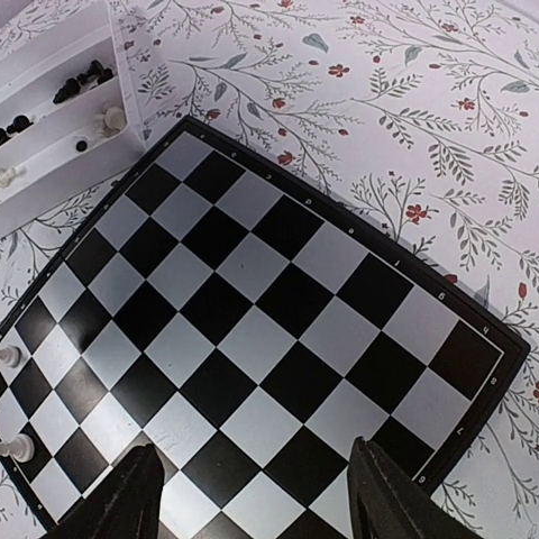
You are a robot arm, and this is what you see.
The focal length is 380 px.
Distance the end effector must still advance to draw even with the white pawn seen at (x=19, y=448)? Roughly is fine.
7 cm
tcp to the board seen at (x=225, y=320) along the approach axis, how far
Roughly is fine.
12 cm
You're trying to reach the board seen at (x=225, y=320). Move left or right?
left
By how much, and which way, is the white pawn seen at (x=19, y=448) off to the side of the gripper? Roughly is fine.
left by 15 cm
